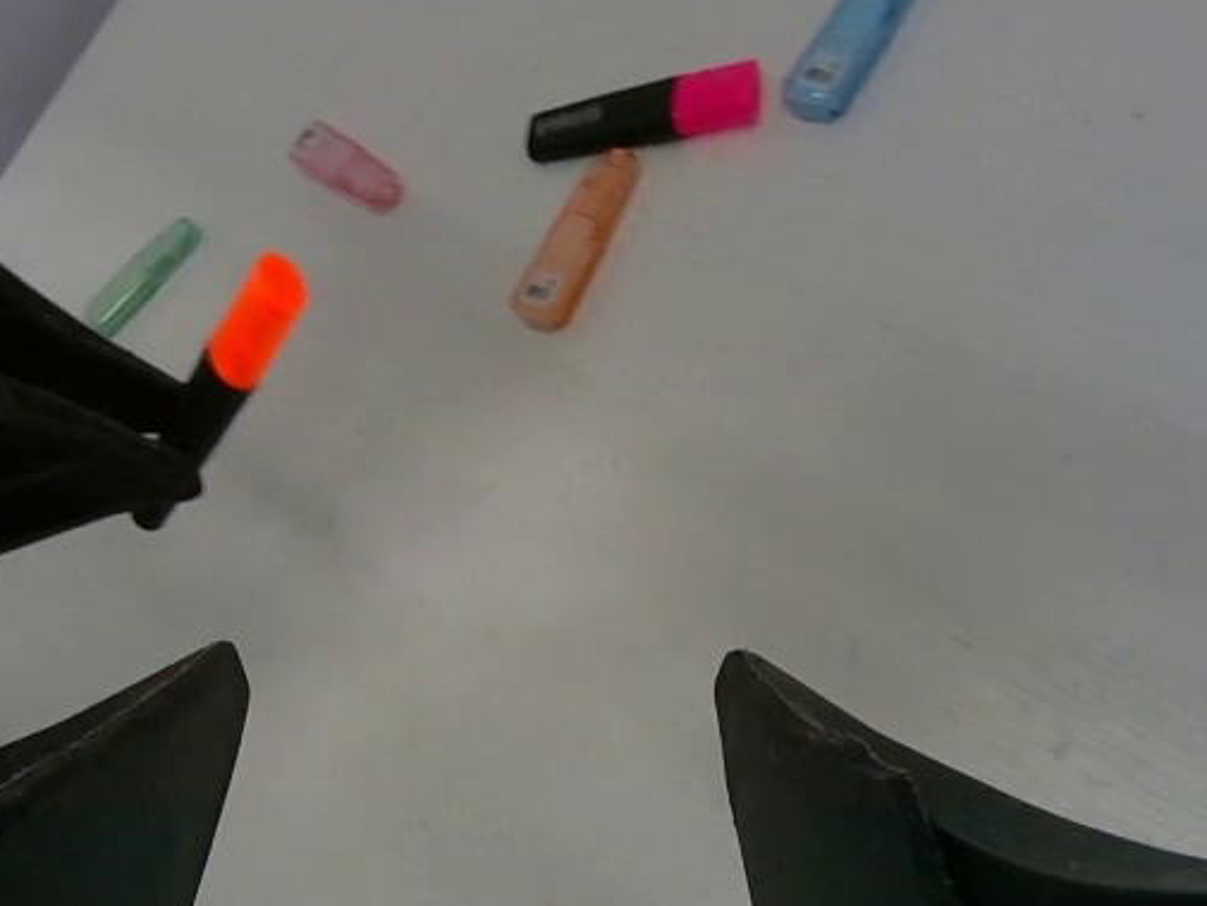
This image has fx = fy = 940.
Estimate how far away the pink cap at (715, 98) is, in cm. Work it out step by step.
True size ≈ 3.6 cm
Edge pixels: (672, 107), (761, 90)
Apparent size = √((761 − 672)² + (107 − 90)²) = 91 px
Distance from the camera = focal length × true size ÷ apparent size = 940 × 3.6 ÷ 91 = 37.2 cm
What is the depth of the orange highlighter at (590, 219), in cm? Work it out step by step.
True size ≈ 8.7 cm
Edge pixels: (530, 326), (630, 151)
Apparent size = √((630 − 530)² + (326 − 151)²) = 202 px
Distance from the camera = focal length × true size ÷ apparent size = 940 × 8.7 ÷ 202 = 40.5 cm
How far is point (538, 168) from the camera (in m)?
0.43
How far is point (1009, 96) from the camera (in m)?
0.34
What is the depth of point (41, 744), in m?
0.10
